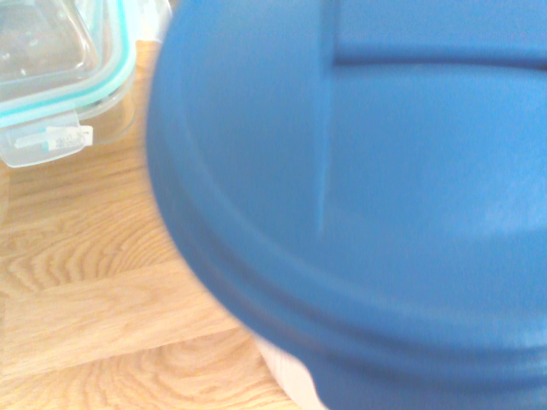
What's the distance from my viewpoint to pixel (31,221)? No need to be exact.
344 millimetres
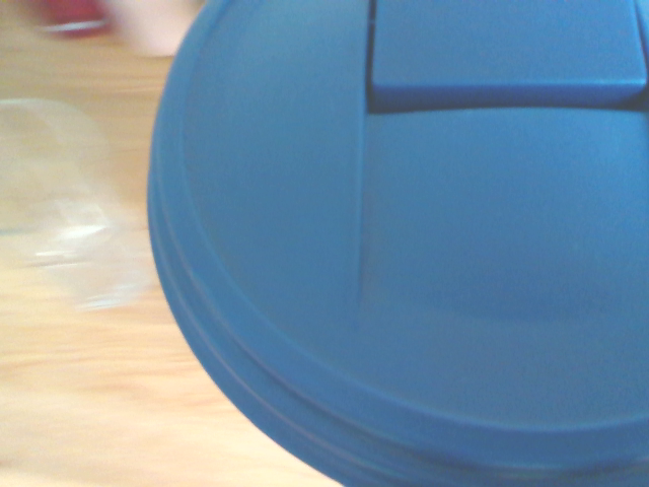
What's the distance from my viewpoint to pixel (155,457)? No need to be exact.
384 millimetres
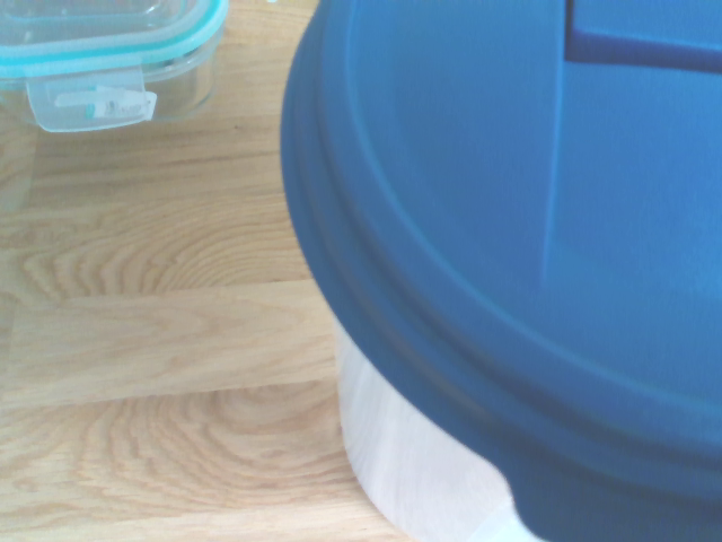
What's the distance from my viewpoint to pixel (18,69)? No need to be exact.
300 millimetres
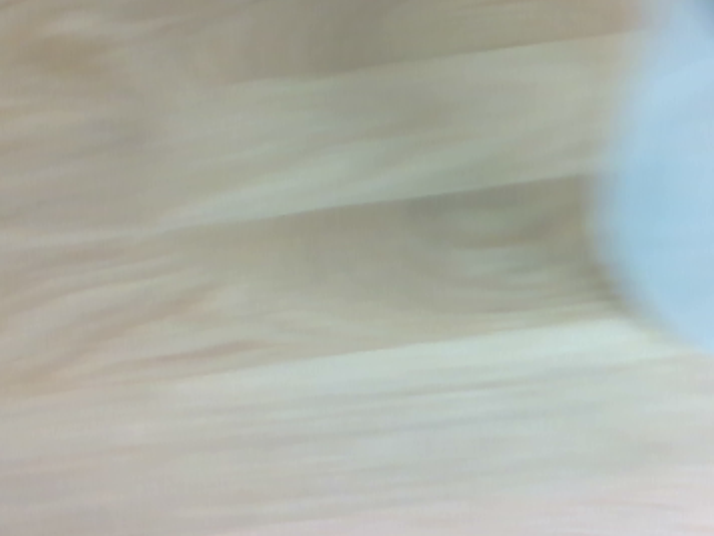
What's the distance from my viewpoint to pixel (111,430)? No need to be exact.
396 millimetres
